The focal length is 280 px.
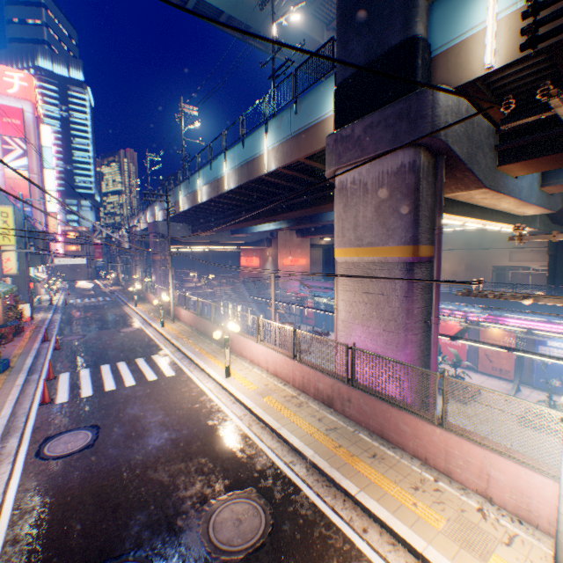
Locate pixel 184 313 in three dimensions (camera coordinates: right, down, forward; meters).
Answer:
(-7.18, 2.37, 20.78)

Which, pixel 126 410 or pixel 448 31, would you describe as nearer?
pixel 448 31

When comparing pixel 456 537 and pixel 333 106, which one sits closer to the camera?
pixel 456 537

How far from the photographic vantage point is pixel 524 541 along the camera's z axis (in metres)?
4.73

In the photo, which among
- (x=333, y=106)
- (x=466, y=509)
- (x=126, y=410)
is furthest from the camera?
(x=333, y=106)

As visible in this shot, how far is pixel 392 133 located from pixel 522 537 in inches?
371

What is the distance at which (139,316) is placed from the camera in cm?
2466

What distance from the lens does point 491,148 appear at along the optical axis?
30.9 feet

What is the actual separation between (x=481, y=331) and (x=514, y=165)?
2055cm

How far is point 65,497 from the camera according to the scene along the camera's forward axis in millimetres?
5961

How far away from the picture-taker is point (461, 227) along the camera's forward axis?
30672mm

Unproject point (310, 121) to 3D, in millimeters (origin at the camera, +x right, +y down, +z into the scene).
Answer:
(1270, -6882, 12133)

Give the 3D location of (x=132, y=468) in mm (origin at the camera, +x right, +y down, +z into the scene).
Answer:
(-3584, 4493, 6766)

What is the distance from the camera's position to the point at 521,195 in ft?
37.8

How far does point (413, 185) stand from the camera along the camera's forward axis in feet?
26.3

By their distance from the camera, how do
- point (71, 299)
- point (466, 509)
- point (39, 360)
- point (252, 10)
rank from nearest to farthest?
1. point (466, 509)
2. point (39, 360)
3. point (252, 10)
4. point (71, 299)

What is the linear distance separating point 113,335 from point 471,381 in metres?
28.6

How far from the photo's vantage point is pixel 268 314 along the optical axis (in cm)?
4181

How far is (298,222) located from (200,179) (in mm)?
9579

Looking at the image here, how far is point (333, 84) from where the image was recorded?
1098 centimetres

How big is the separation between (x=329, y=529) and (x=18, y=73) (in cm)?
6459

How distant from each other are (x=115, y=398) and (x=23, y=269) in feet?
86.9

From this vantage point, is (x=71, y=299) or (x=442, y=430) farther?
(x=71, y=299)
